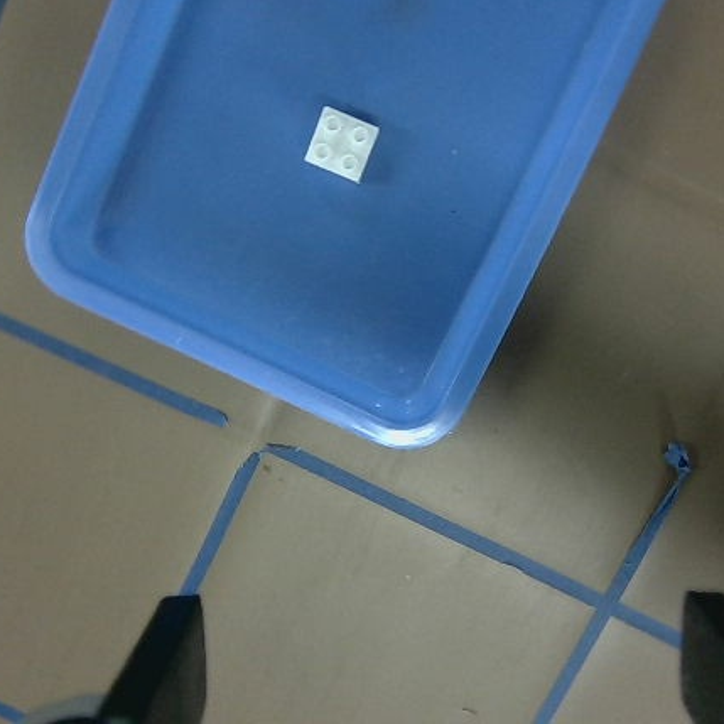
Horizontally in the image, is the blue tray at (480, 36) on the left or the right of the white block at (341, 142)?
Answer: right
Hey, quick question: would the white block at (341, 142) be too wide for the gripper if the fingers open to 2.2 cm? True or false?
Answer: true
